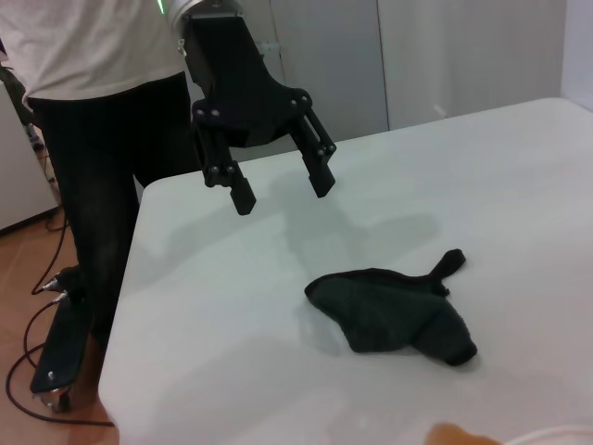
For this image, determine the depth of the surface at (35, 36).
Options: 0.95 metres | 0.46 metres
-> 0.95 metres
For this image, determine the depth of the surface at (513, 32).
Options: 1.82 metres | 0.74 metres | 2.86 metres | 1.16 metres
-> 1.16 metres
For this image, determine the depth of the surface at (365, 302).
Options: 2.40 metres | 0.76 metres | 1.35 metres | 0.43 metres
-> 0.43 metres
For this image, determine the depth of the surface at (450, 259).
Options: 1.35 metres | 0.49 metres | 0.96 metres | 0.69 metres
-> 0.49 metres
